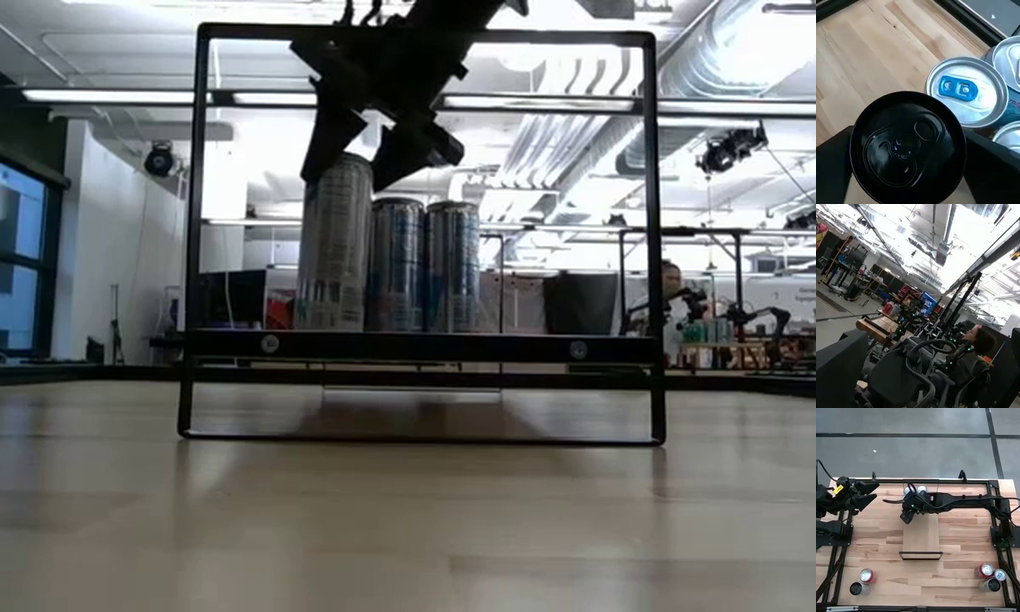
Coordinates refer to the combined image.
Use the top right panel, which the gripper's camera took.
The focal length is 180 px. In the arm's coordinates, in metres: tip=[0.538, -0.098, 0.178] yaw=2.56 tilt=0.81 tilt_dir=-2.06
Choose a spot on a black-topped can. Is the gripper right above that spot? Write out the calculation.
Black-topped can: at (904, 144)
Spot straight below the gripper: (909, 133)
Offset right in the image ≈ -0.003 m
Offset up in the image ≈ -0.010 m
Image right, in the arm's axes = (cos(yaw), sin(yaw)) = (cos(2.56), sin(2.56)) = (-0.836, 0.549)
Image up, in the arm's axes = (-sin(yaw), cos(yaw)) = (-0.549, -0.836)
Move = offset right × image right + offset up × image up = -0.003 × (-0.836, 0.549) + (-0.010) × (-0.549, -0.836) = (0.008, 0.007) m
New position = tip + move = (0.538, -0.098) + (0.008, 0.007) = (0.546, -0.091) m
Length of the move = √(0.008² + 0.007²) = 0.011 m
Lined up (within 0.02 m)? 0.011 < 0.02, so yes
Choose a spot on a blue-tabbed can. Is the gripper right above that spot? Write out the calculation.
Blue-tabbed can: at (967, 97)
Spot straight below the gripper: (909, 133)
Offset right in the image ≈ 0.038 m
Offset up in the image ≈ 0.023 m
Image right, in the arm's axes = (cos(yaw), sin(yaw)) = (cos(2.56), sin(2.56)) = (-0.836, 0.549)
Image up, in the arm's axes = (-sin(yaw), cos(yaw)) = (-0.549, -0.836)
Move = offset right × image right + offset up × image up = 0.038 × (-0.836, 0.549) + 0.023 × (-0.549, -0.836) = (-0.044, 0.002) m
New position = tip + move = (0.538, -0.098) + (-0.044, 0.002) = (0.494, -0.096) m
Length of the move = √((-0.044)² + 0.002²) = 0.044 m
Lined up (within 0.02 m)? 0.044 ≥ 0.02, so no
